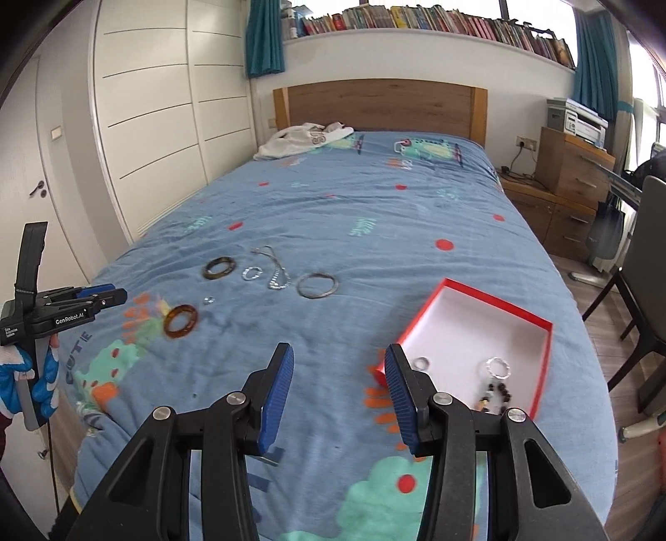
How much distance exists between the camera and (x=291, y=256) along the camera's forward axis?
52.8 centimetres

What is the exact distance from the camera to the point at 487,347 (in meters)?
0.32

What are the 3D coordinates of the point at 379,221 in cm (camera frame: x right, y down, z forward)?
(10.4, -16.0, 63.9)

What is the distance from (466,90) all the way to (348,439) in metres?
1.91

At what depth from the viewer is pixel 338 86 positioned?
1.43 metres

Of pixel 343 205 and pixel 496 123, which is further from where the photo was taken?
pixel 496 123

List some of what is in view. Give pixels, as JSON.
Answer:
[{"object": "wooden dresser", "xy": [570, 183]}, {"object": "thin metal bangle", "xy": [317, 285]}, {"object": "amber bangle", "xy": [180, 321]}, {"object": "dark bangle", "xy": [219, 267]}, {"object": "silver chain", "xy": [277, 271]}, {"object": "dark chair", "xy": [649, 266]}]

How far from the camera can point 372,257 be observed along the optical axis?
1.685 feet

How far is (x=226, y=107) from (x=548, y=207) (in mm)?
2337

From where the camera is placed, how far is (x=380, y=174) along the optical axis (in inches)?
37.76

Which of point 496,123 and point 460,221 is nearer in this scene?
point 460,221

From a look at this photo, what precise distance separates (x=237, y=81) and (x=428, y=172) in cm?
169.9

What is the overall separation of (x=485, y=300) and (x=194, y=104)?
183.7 centimetres

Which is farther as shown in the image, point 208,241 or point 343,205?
point 343,205

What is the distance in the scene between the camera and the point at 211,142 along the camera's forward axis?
142.1 cm

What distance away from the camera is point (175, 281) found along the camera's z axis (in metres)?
0.49

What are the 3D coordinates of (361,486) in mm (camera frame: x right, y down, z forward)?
(24, 215, 210)

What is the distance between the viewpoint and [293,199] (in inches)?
30.42
